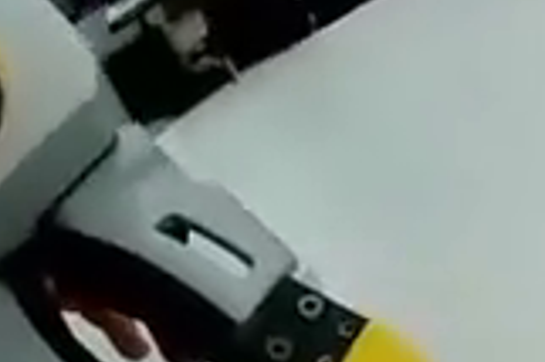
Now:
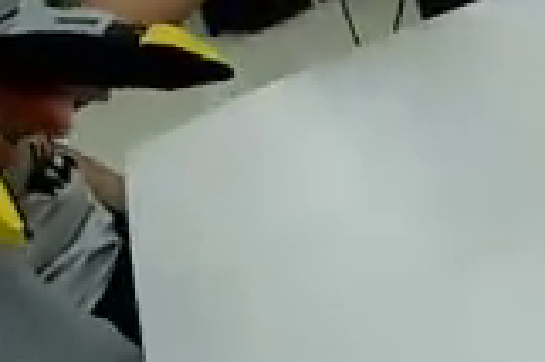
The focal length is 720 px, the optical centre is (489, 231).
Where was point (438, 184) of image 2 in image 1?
[288, 232]
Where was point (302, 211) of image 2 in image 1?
hidden
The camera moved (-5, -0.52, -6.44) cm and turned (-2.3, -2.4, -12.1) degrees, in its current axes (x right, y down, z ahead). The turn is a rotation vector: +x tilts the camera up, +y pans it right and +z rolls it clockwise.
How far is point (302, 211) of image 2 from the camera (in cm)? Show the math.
Same point in image 1: hidden, so can't triangulate
Depth ~ 41.3 cm
